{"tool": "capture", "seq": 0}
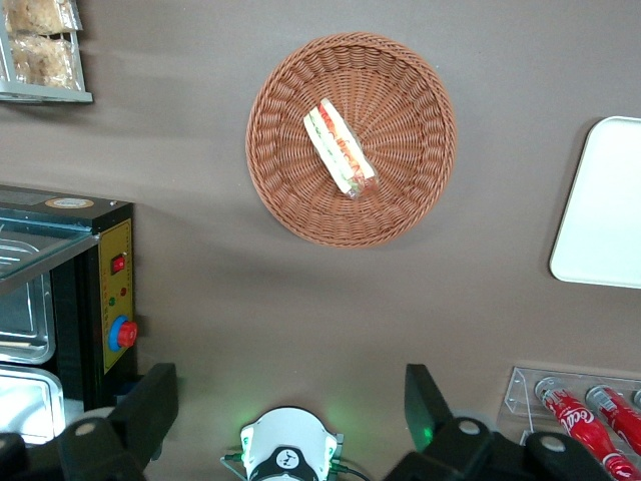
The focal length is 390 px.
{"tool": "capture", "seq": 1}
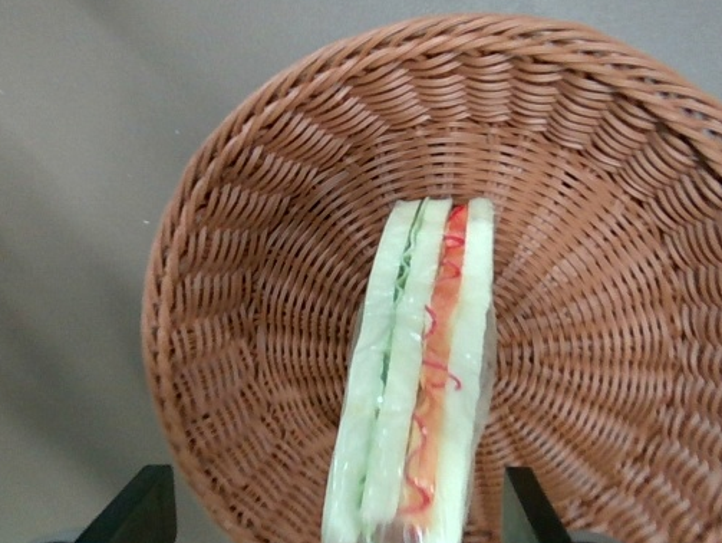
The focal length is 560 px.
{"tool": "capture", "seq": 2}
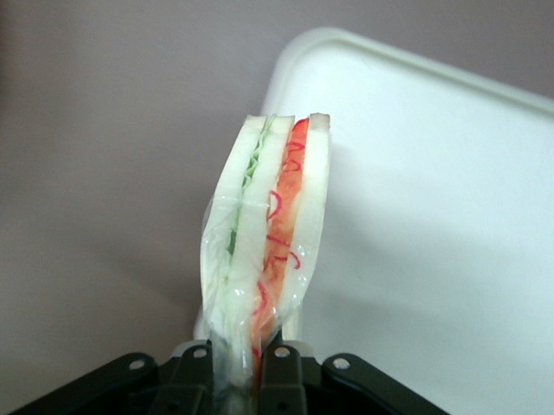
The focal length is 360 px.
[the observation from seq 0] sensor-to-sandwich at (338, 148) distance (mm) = 507
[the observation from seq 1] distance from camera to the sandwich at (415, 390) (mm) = 200
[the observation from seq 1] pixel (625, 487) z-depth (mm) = 273
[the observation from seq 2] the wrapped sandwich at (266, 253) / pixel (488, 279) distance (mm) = 196
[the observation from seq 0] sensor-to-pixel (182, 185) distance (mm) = 618
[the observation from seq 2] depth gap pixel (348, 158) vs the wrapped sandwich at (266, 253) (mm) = 111
